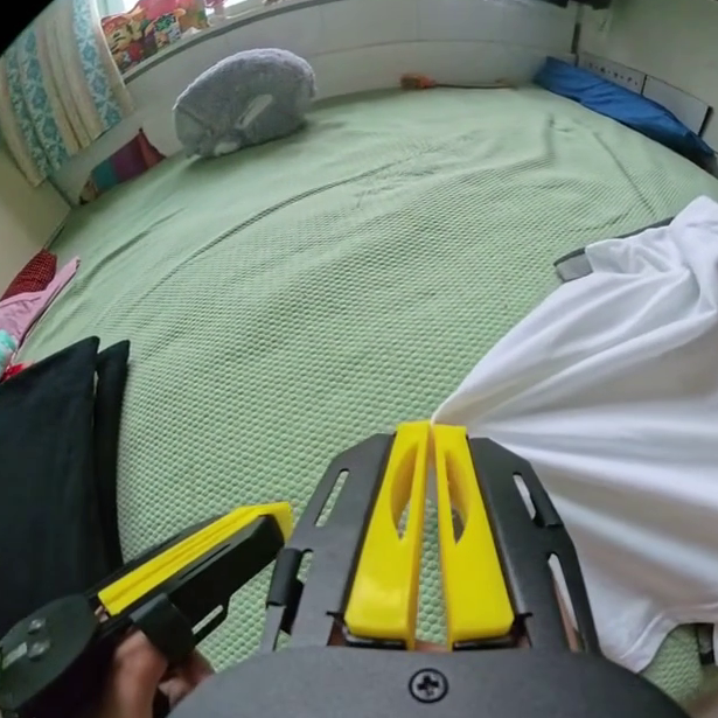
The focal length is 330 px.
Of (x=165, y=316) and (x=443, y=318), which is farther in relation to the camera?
(x=165, y=316)

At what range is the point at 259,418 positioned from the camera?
29.4 centimetres

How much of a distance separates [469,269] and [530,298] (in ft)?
0.251

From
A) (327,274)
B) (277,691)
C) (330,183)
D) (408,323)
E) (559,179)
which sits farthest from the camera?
(330,183)

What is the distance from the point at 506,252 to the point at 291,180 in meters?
0.457

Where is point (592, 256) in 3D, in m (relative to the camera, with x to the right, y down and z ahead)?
(0.227, -0.119, 0.272)

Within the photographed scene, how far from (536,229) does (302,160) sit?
54.6 centimetres

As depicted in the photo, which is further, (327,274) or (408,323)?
(327,274)

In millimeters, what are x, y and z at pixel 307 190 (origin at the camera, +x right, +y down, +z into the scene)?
(-99, -293, 550)

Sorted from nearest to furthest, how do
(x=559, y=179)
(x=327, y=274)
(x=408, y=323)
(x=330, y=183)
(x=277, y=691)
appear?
(x=277, y=691)
(x=408, y=323)
(x=327, y=274)
(x=559, y=179)
(x=330, y=183)

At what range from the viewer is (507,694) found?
0.093 feet

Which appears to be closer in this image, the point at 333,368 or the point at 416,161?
the point at 333,368

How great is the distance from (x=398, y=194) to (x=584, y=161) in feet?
1.271

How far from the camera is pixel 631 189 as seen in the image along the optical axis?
0.404m

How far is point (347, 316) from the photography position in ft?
1.107

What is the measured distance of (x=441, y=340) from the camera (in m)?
0.290

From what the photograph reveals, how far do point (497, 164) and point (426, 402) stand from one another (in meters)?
0.473

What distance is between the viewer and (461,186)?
445mm

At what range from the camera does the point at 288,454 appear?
0.876 feet

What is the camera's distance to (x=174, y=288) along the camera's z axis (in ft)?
1.499

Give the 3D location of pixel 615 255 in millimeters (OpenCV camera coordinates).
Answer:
(242, -119, 253)

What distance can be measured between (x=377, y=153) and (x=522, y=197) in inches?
13.19

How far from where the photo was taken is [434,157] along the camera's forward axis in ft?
1.821
